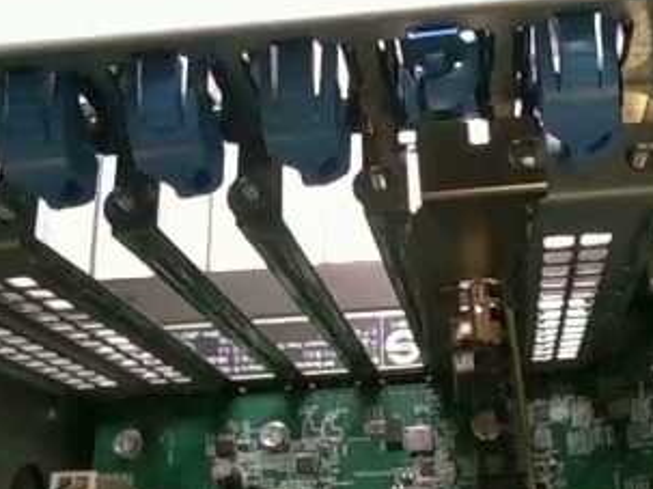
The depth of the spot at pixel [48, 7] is 10.5 centimeters.
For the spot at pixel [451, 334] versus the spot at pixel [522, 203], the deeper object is the spot at pixel [451, 334].
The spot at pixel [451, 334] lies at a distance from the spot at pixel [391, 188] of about 6.3 centimeters.
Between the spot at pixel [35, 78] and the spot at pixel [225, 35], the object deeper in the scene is the spot at pixel [35, 78].
